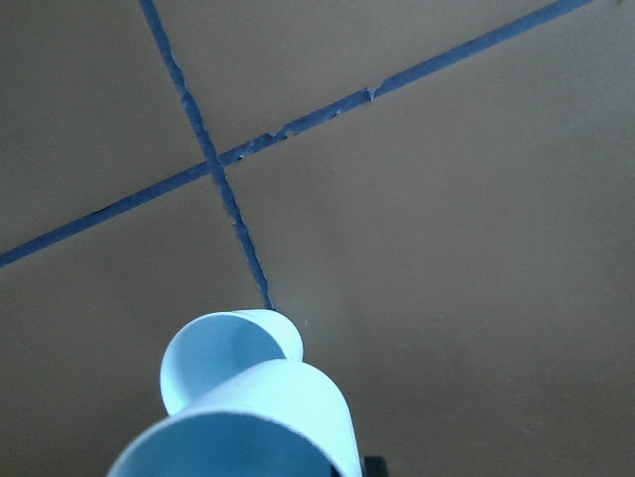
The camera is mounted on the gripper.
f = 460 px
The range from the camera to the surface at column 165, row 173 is 13.6 inches.
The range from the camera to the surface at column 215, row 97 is 13.5 inches.
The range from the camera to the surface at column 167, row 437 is 6.2 inches.
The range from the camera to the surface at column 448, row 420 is 12.5 inches.
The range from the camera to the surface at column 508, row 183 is 12.4 inches.
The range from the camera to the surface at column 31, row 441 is 14.1 inches.
